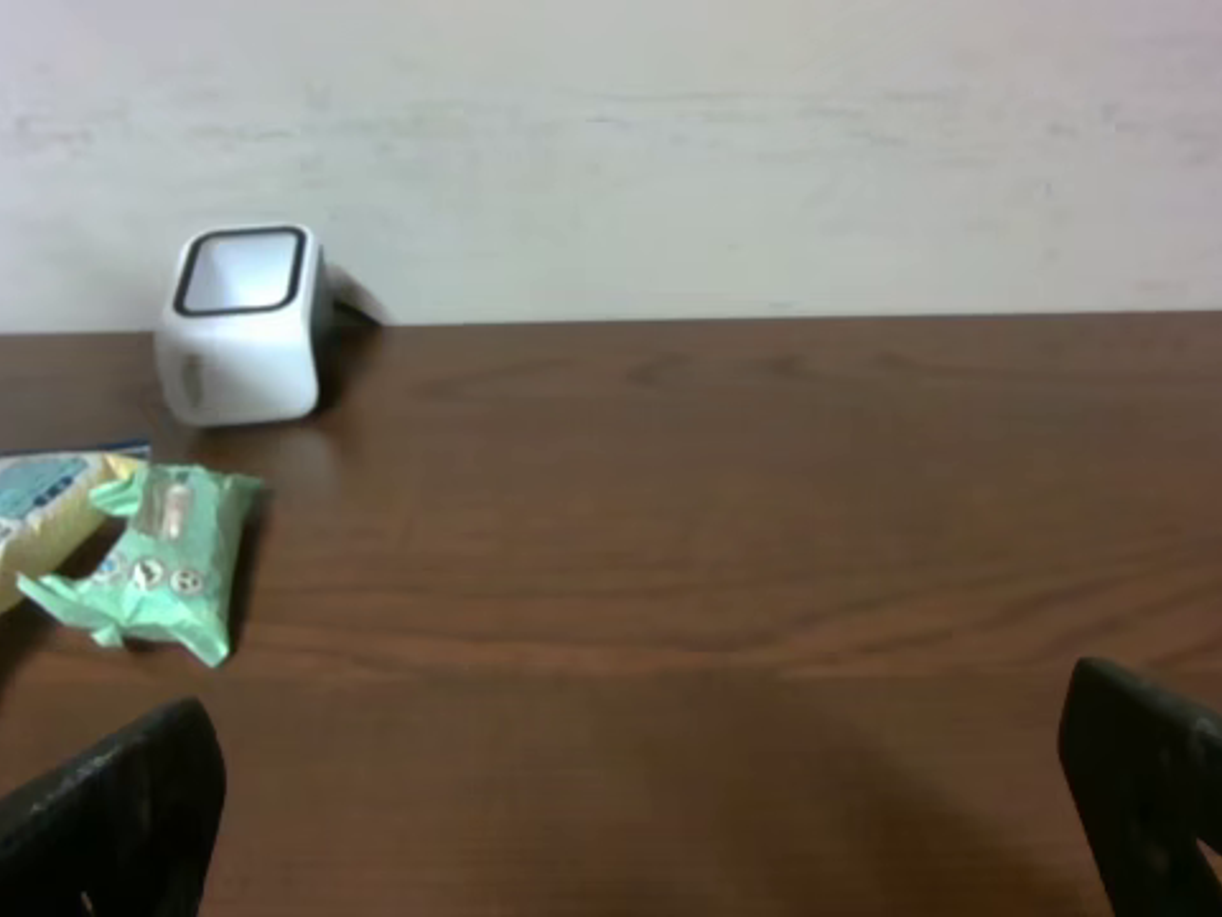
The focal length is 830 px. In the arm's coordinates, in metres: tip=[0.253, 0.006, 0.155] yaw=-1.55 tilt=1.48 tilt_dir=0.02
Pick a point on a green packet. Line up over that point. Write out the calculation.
Green packet: pixel (154, 597)
Where the gripper would land: below the picture
Gap right in the picture ~ -0.187 m
Gap up in the picture ~ 0.189 m
Picture right, in the arm's axes = (cos(yaw), sin(yaw)) = (cos(-1.55), sin(-1.55)) = (0.021, -1.000)
Picture up, in the arm's axes = (-sin(yaw), cos(yaw)) = (1.000, 0.021)
Move = gap right * picture right + gap up * picture up = -0.187 * (0.021, -1.000) + 0.189 * (1.000, 0.021) = (0.185, 0.191) m
New position = tip + move = (0.253, 0.006) + (0.185, 0.191) = (0.438, 0.197) m
Distance to move = sqrt(0.185**2 + 0.191**2) = 0.266 m
Lined up to begin with (within 0.02 m)? 0.266 >= 0.02, so no
